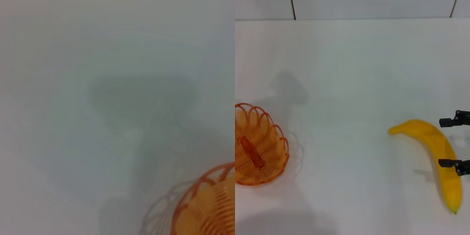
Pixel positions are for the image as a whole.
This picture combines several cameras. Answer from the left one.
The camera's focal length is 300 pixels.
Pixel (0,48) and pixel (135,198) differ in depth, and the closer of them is pixel (135,198).
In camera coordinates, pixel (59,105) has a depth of 319 mm.
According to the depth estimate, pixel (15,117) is 316 mm from the camera.
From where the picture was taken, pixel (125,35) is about 350 mm away.
